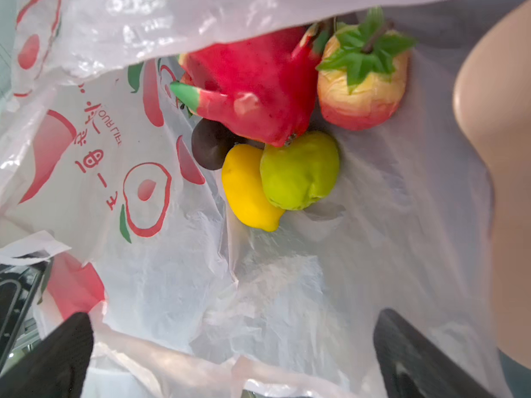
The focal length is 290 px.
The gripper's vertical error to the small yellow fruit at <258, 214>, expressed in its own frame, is 7 centimetres down.
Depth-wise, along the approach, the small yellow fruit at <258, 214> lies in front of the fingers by 16 centimetres.
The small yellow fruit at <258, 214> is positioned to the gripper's right.
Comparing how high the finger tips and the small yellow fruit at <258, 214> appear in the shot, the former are lower.
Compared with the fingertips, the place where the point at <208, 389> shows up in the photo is lower.
